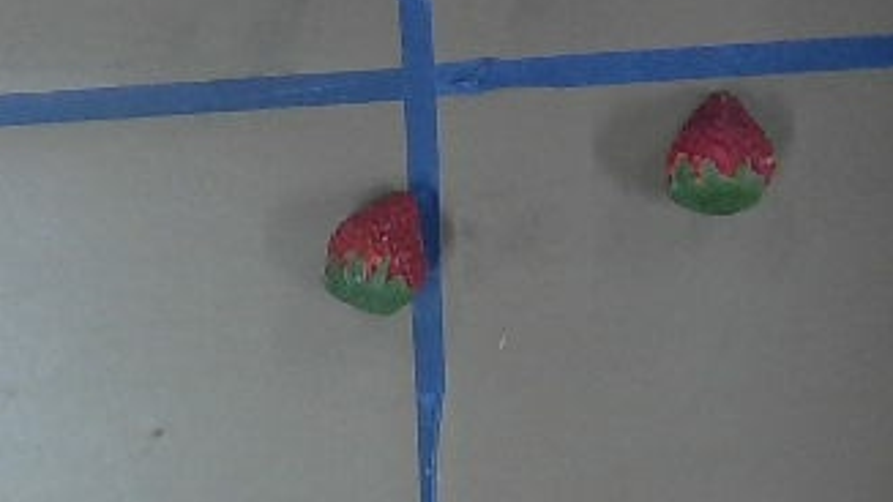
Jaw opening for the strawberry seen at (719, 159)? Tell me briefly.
About 3.2 centimeters across.
